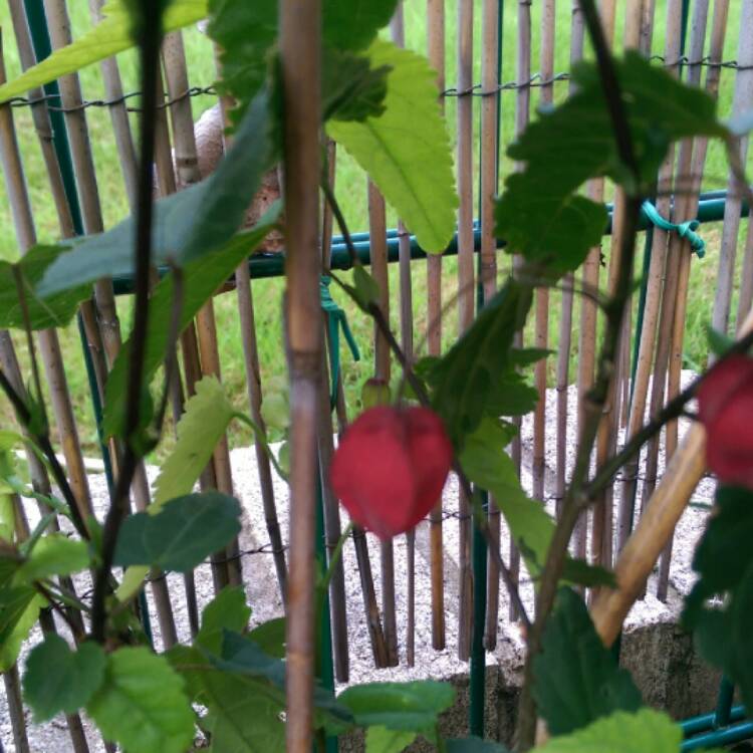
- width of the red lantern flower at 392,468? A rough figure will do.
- 0.04 m
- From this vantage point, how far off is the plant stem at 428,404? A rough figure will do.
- 0.50 m
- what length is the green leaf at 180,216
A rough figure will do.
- 0.08 m
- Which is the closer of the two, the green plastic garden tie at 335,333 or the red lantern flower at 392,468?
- the red lantern flower
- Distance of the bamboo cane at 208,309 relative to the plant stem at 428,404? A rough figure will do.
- 0.47 m
